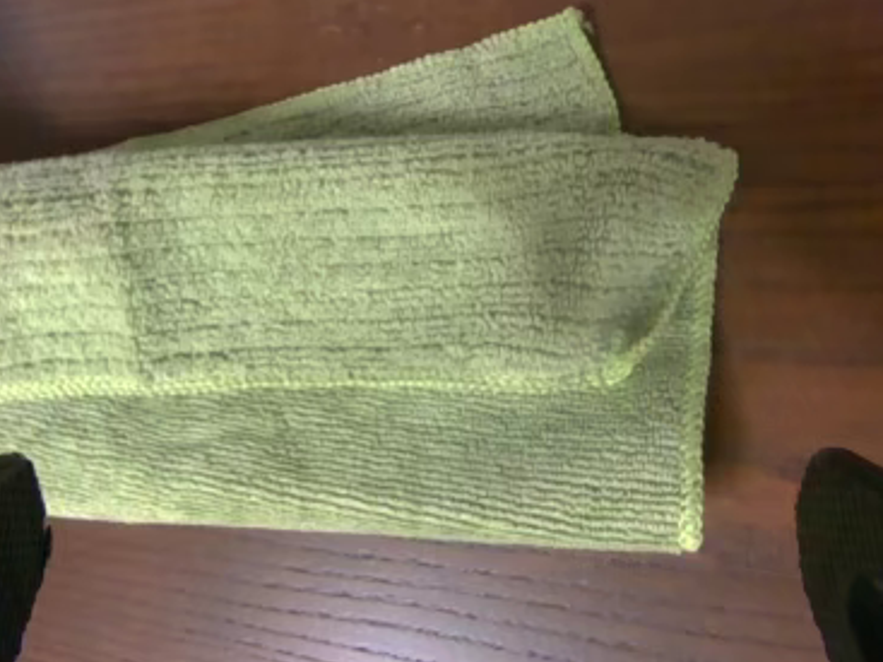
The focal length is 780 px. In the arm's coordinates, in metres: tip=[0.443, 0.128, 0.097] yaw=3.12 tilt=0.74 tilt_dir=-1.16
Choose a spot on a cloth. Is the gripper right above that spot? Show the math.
Cloth: pixel (323, 314)
Where the gripper would land: (553, 467)
Error right in the image ≈ -0.050 m
Error up in the image ≈ 0.035 m
Image right, in the arm's axes = (cos(yaw), sin(yaw)) = (cos(3.12), sin(3.12)) = (-1.000, 0.022)
Image up, in the arm's axes = (-sin(yaw), cos(yaw)) = (-0.022, -1.000)
Move = error right * image right + error up * image up = -0.050 * (-1.000, 0.022) + 0.035 * (-0.022, -1.000) = (0.049, -0.036) m
Target = tip + move = (0.443, 0.128) + (0.049, -0.036) = (0.492, 0.092) m
Distance to move = sqrt(0.049^2 + (-0.036)^2) = 0.061 m
Lined up (within 0.02 m)? 0.061 >= 0.02, so no
